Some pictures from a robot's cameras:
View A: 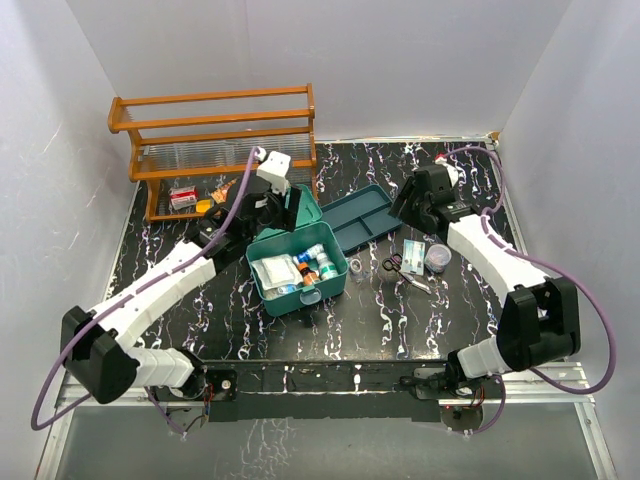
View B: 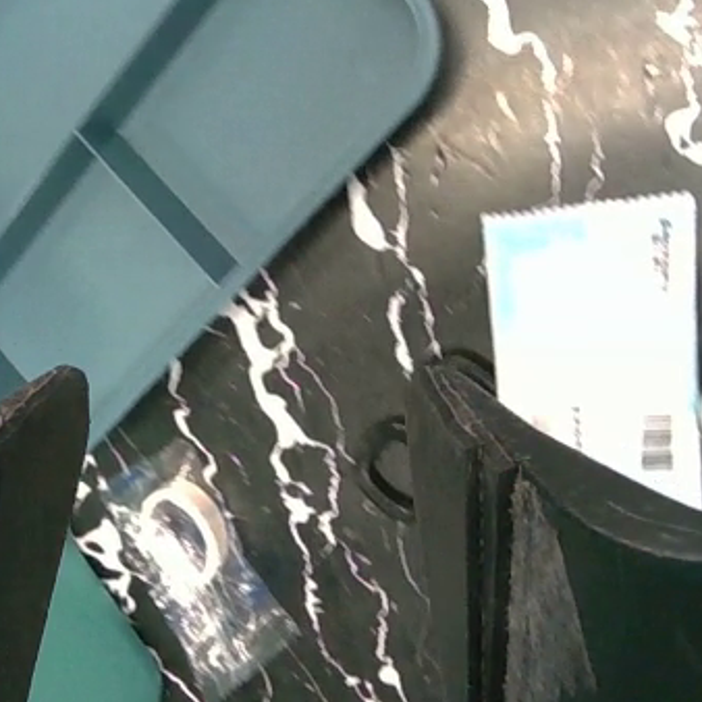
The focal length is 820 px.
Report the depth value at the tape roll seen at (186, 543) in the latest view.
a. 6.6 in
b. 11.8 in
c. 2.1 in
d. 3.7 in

b. 11.8 in

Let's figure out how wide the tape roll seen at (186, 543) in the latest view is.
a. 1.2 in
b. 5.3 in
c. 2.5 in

a. 1.2 in

